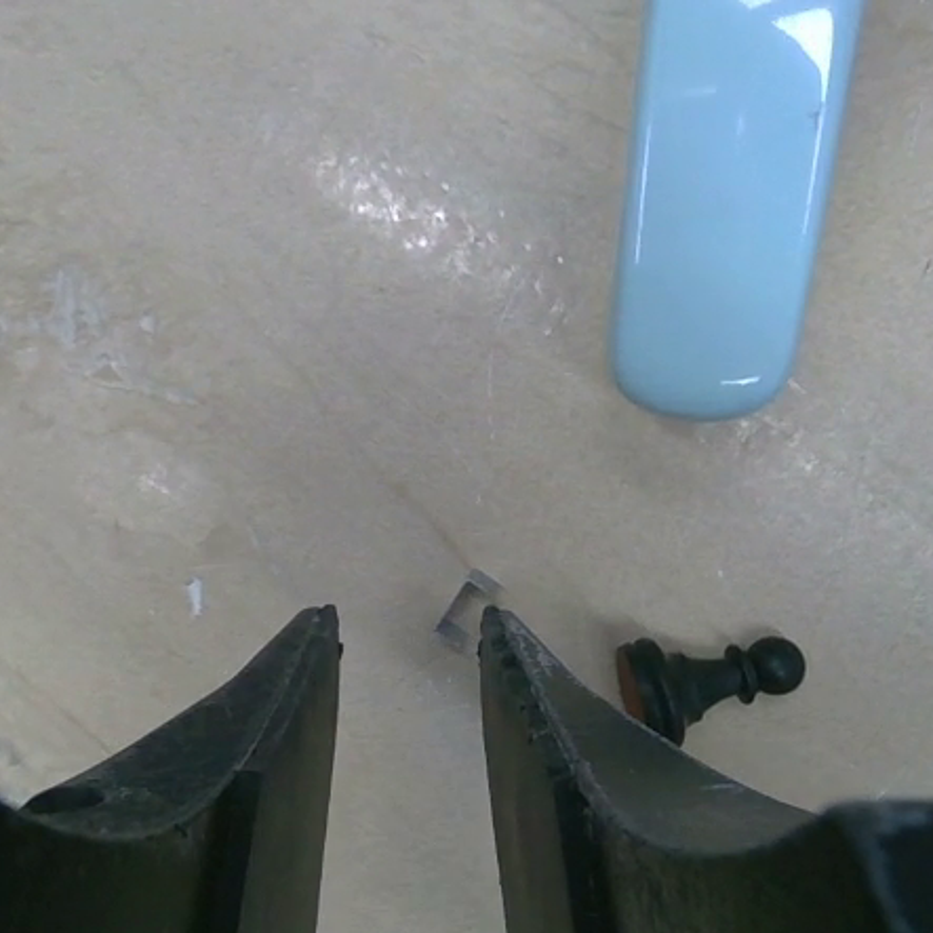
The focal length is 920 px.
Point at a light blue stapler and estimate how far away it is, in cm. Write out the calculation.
Pixel: (746, 62)
Opposite edges: (628, 182), (822, 217)
Apparent size = √((822 − 628)² + (217 − 182)²) = 197 px
Actual size ≈ 2.7 cm
Distance from the camera = focal length × actual size / apparent size = 920 × 2.7 / 197 = 12.6 cm
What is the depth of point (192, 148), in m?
0.184
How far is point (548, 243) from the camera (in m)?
0.172
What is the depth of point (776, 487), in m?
0.170
